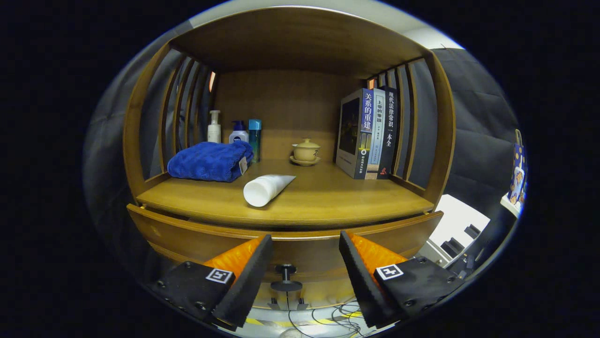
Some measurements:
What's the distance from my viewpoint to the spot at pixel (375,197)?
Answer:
10.1 in
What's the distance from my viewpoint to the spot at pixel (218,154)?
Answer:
11.7 in
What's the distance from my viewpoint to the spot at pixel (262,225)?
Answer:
7.1 in
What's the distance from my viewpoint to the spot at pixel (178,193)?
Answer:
8.2 in
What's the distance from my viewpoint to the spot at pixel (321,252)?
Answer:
5.7 in
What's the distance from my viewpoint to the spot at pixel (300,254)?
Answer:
5.6 in
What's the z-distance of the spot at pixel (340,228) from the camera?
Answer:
7.6 in
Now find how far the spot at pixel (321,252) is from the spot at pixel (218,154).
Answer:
11.7 in
